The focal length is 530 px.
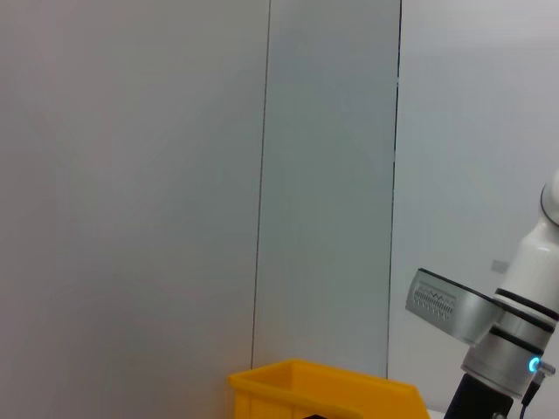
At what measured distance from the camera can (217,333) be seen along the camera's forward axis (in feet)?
2.137

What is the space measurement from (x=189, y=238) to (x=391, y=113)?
570 millimetres

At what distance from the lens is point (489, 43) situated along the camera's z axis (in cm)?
95.9

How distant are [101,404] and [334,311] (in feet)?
1.437

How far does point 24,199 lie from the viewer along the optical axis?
0.460 meters

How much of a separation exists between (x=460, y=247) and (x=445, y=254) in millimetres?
29

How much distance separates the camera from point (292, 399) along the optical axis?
597 millimetres

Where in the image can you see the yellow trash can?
[322,393]

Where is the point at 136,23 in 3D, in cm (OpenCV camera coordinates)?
(-14.1, -19.4, 55.2)

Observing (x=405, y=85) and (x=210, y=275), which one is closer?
(x=210, y=275)

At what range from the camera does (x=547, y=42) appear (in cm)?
90.6

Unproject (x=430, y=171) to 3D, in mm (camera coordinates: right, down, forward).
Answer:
(293, -76, 1002)

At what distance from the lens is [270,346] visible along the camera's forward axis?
736 millimetres

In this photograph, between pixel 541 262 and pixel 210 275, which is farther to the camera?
pixel 210 275

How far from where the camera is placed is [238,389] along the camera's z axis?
64.3 centimetres

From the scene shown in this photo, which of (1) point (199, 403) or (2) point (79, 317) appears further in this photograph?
(1) point (199, 403)

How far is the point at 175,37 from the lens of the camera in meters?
0.594

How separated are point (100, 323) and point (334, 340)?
0.451 meters
